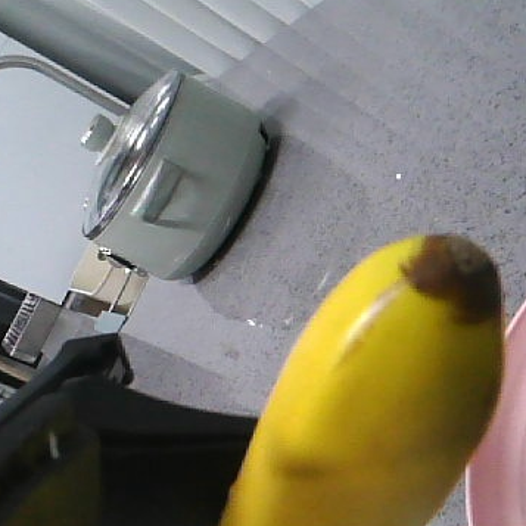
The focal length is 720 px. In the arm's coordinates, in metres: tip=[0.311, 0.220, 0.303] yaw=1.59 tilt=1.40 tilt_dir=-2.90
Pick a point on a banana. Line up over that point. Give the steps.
Banana: pixel (374, 420)
Where the gripper would land: (364, 459)
Offset right in the image ≈ 0.005 m
Offset up in the image ≈ 0.004 m
Image right, in the arm's axes = (cos(yaw), sin(yaw)) = (cos(1.59), sin(1.59)) = (-0.019, 1.000)
Image up, in the arm's axes = (-sin(yaw), cos(yaw)) = (-1.000, -0.019)
Move = offset right × image right + offset up × image up = 0.005 × (-0.019, 1.000) + 0.004 × (-1.000, -0.019) = (-0.004, 0.005) m
Target = tip + move = (0.311, 0.220) + (-0.004, 0.005) = (0.307, 0.225) m
Length of the move = √((-0.004)² + 0.005²) = 0.006 m
Already lined up (within 0.02 m)? 0.006 < 0.02, so yes
